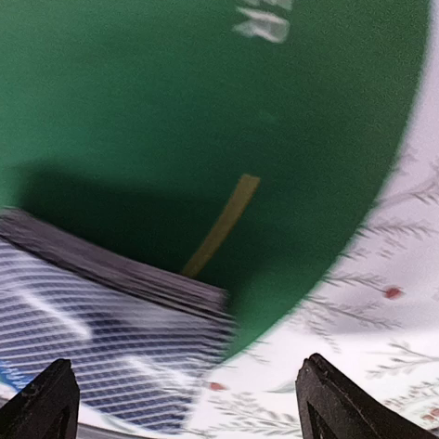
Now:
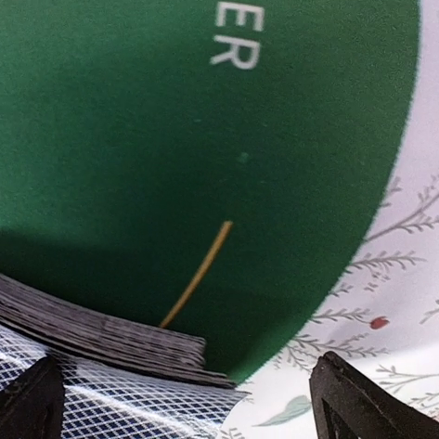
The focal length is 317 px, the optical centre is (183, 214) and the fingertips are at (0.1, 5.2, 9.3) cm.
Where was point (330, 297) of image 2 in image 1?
[347, 260]
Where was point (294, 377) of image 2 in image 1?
[308, 340]
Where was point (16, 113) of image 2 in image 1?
[63, 74]
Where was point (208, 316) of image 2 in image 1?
[230, 265]
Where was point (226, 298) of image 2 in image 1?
[247, 250]
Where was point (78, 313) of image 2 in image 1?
[107, 257]
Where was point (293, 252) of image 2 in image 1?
[312, 211]
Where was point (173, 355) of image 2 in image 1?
[194, 300]
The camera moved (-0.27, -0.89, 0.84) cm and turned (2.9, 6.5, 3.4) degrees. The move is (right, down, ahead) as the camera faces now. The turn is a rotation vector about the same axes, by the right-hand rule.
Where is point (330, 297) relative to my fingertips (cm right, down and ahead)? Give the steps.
Match in image 1: (347, 260)
Lens distortion: too large to triangulate
Estimated depth ≈ 8.7 cm
Right of the camera ≈ 4.5 cm
Down from the camera ≈ 2.5 cm
Offset = (right, down, depth) - fingertips = (4.5, 2.5, 8.7) - (0.1, 5.2, 9.3) = (4.4, -2.7, -0.6) cm
Between the fingers? no
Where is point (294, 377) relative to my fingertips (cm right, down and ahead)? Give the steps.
Match in image 1: (308, 340)
Lens distortion: too large to triangulate
Estimated depth ≈ 10.0 cm
Right of the camera ≈ 4.0 cm
Down from the camera ≈ 5.9 cm
Offset = (right, down, depth) - fingertips = (4.0, 5.9, 10.0) - (0.1, 5.2, 9.3) = (3.9, 0.7, 0.7) cm
Between the fingers? maybe
